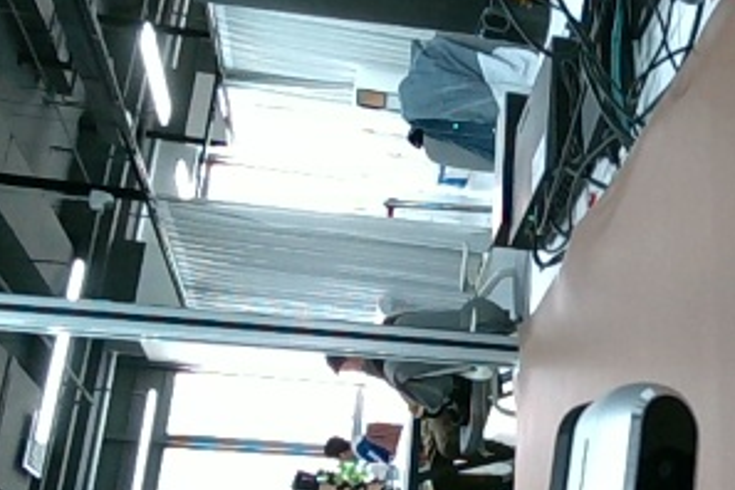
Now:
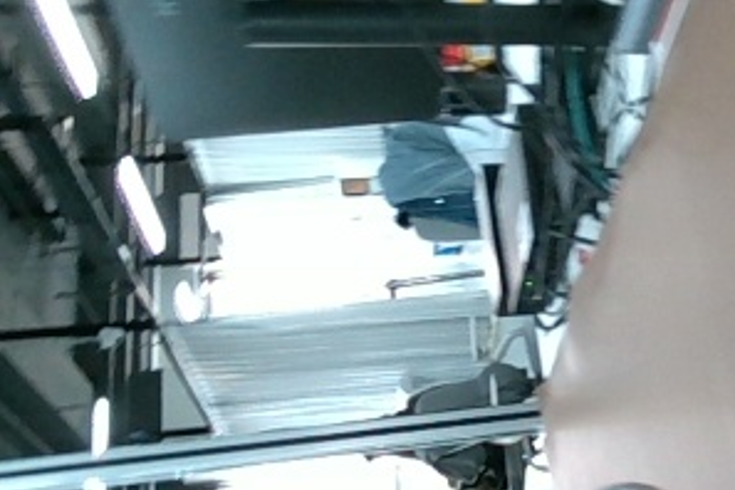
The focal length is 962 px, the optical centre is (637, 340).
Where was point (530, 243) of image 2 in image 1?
[542, 177]
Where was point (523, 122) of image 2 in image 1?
[560, 53]
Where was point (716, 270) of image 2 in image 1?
[725, 228]
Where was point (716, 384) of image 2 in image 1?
[702, 340]
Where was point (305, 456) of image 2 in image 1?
[278, 345]
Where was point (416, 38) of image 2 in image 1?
out of view
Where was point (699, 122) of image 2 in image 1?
out of view
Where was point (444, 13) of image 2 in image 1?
out of view
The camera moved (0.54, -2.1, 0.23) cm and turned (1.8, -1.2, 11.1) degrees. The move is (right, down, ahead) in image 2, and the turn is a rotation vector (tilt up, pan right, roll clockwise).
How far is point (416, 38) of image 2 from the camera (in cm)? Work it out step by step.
In image 1: out of view, so can't triangulate
Estimated depth ≈ 89.2 cm
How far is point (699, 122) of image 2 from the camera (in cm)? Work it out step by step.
In image 1: out of view, so can't triangulate
Estimated depth ≈ 67.7 cm
